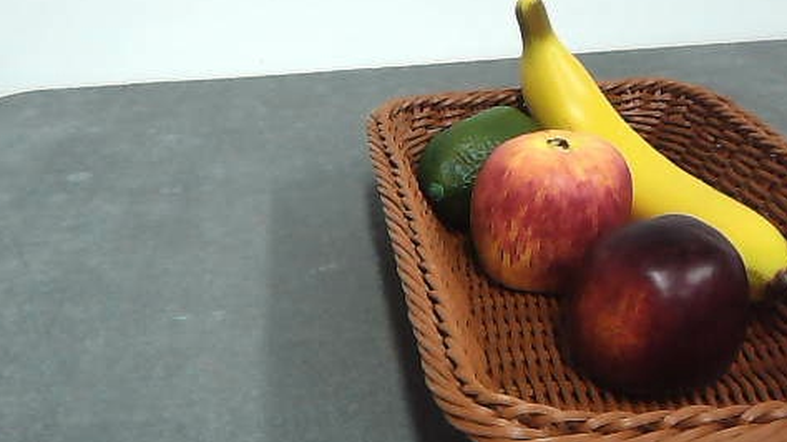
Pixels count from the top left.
In this image, is the plum seen at (659,306) narrower than 3.5 centimetres? -> No.
In terms of distance to the camera, which is greater: the wicker basket seen at (543,427) or the red-orange apple seen at (550,206)? -> The red-orange apple.
How far into the scene is the plum seen at (659,306), counting from the camera? Roughly is fine. Write numbers in words. -> Twenty-six centimetres.
What's the distance to the green fruit seen at (469,153) from the camera position? Roughly is fine. Write numbers in words. -> Thirty-eight centimetres.
